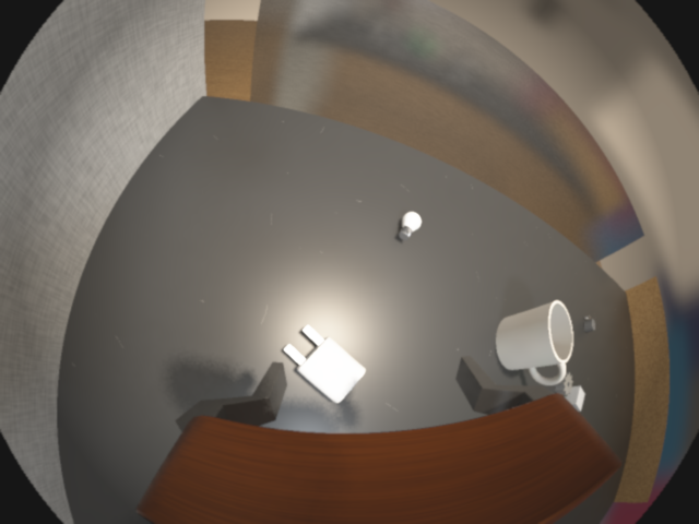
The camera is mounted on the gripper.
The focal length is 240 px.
the plug located at 328,367 camera distance: 17 cm
lens-to-pixel 609,308 distance: 46 cm
nearer item, the cylinder located at 589,325 vs the bulb located at 410,225: The bulb
foreground pick, the gear located at 565,385 vs the mug located at 534,343: The mug
pixel 459,411 compared to pixel 202,350, nearer: Pixel 202,350
depth to pixel 362,299: 22 cm
real distance the bulb located at 410,225 to the gear located at 565,385: 38 cm
camera-to-pixel 184,333 distance: 16 cm
